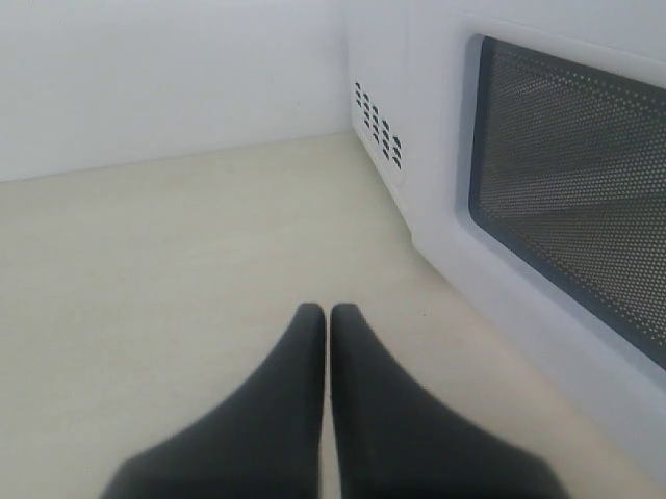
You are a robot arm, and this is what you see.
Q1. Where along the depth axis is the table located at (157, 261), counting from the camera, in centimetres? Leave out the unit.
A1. 47.7

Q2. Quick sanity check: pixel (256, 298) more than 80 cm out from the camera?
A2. nope

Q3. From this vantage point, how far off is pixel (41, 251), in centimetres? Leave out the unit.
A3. 51.1

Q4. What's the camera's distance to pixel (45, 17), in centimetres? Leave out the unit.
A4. 54.4

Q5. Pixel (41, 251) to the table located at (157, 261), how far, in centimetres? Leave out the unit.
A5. 13.0

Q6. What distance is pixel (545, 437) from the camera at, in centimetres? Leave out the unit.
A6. 29.5

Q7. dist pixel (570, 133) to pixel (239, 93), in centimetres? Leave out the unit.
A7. 46.3

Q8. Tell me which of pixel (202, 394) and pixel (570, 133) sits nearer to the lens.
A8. pixel (570, 133)

